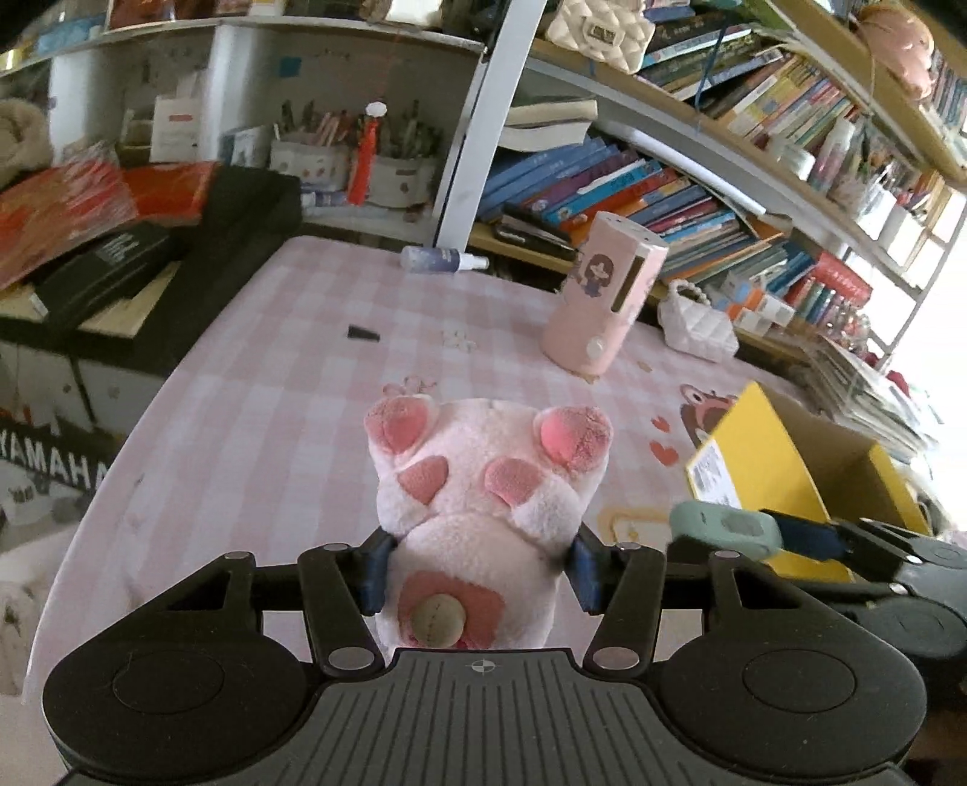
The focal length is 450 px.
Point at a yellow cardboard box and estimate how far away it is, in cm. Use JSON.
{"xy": [770, 454], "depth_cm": 30.4}
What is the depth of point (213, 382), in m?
0.32
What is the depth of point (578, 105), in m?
0.50
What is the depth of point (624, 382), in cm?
50.2
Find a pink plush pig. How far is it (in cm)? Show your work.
Pixel: (488, 487)
Edge pixels: (381, 526), (581, 516)
Apparent span = √((581 − 381)² + (526 − 516)²) = 200 px
True span ≈ 5.5 cm
Depth = focal length × true span / apparent span = 450 × 5.5 / 200 = 12.4 cm
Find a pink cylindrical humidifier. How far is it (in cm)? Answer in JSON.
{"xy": [605, 290], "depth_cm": 41.5}
